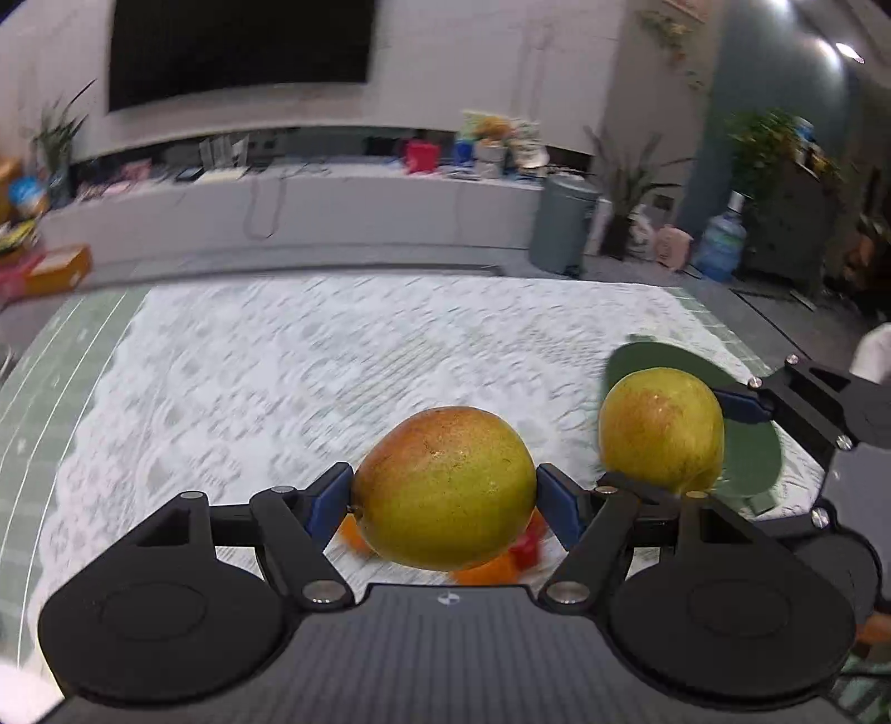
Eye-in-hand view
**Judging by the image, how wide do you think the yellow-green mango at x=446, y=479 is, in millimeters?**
~60 mm

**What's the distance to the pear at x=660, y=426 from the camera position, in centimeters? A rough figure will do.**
~15 cm

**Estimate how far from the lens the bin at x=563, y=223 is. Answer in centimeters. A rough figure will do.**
~162 cm

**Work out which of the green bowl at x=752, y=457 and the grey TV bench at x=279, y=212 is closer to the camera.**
the green bowl

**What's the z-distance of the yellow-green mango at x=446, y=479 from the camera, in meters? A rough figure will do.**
~0.12 m

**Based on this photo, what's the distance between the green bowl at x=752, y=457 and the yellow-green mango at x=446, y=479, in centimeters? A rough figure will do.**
~37 cm

